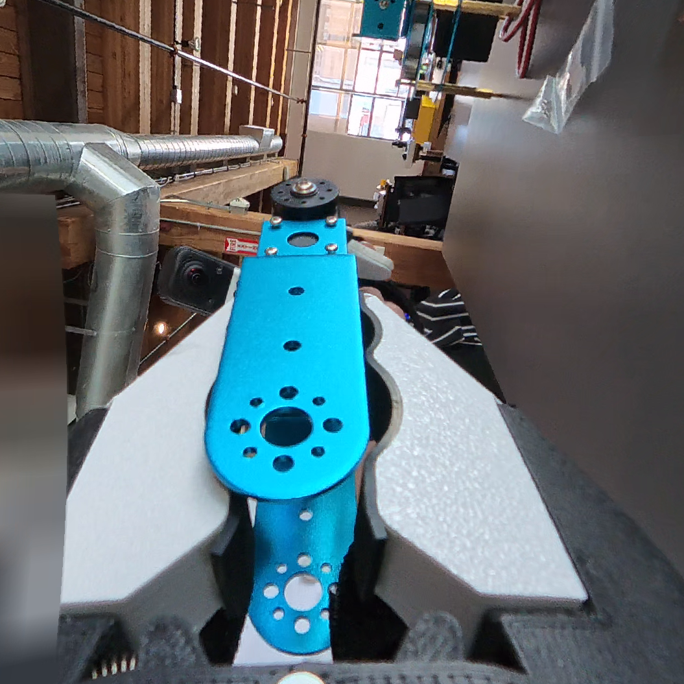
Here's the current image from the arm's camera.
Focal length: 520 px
The blue perforated metal bracket located at x=287, y=395 sits 0.09 m from the camera.
In this image, the depth of the black servo horn located at x=302, y=196 is roughly 0.15 m.
Between the surface at x=425, y=499 and the surface at x=542, y=424, the one that comes first in depth is the surface at x=425, y=499.
From the camera's viewpoint, the farther of the surface at x=270, y=238 and the surface at x=471, y=167 is the surface at x=471, y=167.
The depth of the surface at x=651, y=379 is 0.14 m.
The camera is separated from the surface at x=489, y=203 by 0.37 m.
